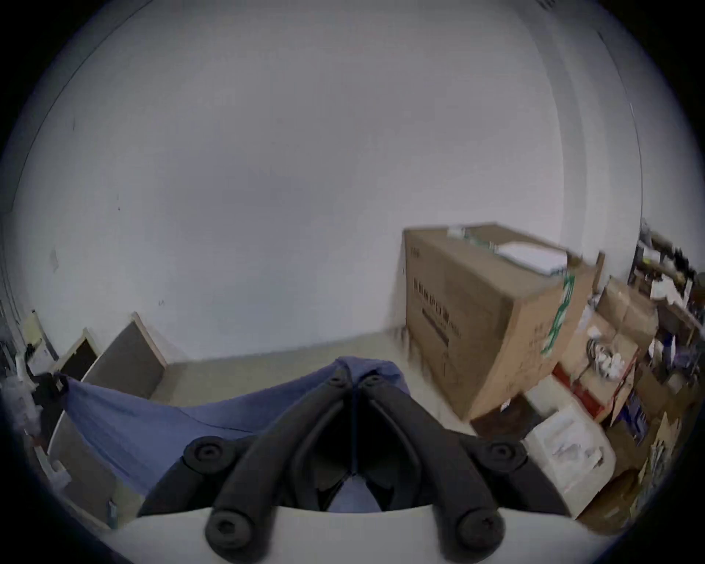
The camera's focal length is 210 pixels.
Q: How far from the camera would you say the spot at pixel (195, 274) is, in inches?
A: 30.8
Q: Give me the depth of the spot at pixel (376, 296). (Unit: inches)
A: 38.8
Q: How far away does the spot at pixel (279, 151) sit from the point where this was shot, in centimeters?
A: 65.1
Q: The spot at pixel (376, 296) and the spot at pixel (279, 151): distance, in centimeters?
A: 75.5
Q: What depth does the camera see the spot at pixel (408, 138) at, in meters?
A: 0.689
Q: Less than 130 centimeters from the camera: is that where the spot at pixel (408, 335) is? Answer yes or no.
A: yes
